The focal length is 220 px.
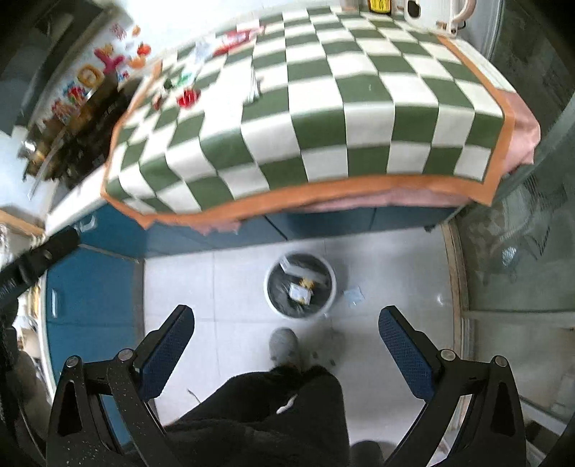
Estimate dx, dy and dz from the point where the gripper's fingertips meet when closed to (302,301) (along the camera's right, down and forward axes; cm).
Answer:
(6.0, 18.3, 74.2)

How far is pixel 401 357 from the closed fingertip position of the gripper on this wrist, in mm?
70

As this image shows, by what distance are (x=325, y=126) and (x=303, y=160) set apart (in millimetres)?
82

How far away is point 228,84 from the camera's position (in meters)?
0.356

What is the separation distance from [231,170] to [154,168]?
0.531ft

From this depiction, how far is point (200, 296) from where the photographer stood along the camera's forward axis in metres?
1.114

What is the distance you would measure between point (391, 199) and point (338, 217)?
310mm

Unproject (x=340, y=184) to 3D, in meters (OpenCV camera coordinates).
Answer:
(0.106, -0.124, 0.426)

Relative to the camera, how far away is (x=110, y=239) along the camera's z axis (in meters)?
0.787

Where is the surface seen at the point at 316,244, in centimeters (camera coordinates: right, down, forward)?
(13.5, -1.1, 104.0)

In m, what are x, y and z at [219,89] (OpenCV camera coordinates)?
(-0.138, -0.321, 0.358)

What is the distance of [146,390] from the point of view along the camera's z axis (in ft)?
0.191

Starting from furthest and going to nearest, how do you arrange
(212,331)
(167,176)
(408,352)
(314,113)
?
(212,331)
(167,176)
(314,113)
(408,352)

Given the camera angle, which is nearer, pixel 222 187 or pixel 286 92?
pixel 286 92

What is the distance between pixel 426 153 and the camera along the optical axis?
32.5 centimetres

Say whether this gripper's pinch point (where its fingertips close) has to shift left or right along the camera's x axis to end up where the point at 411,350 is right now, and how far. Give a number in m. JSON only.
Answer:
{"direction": "right", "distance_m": 0.053}

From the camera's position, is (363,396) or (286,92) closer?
(286,92)

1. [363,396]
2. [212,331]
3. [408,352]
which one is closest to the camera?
[408,352]

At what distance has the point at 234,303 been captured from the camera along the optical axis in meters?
1.065

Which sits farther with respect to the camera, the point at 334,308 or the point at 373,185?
the point at 334,308

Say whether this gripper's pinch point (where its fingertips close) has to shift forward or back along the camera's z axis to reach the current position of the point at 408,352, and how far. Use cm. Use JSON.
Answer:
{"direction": "back", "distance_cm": 4.8}

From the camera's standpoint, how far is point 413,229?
940 mm

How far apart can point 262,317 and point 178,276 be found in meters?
0.564

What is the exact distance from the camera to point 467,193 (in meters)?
0.370

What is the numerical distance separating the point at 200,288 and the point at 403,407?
47.76 inches

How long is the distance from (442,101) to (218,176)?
1.411 feet

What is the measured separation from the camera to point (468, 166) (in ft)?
1.066
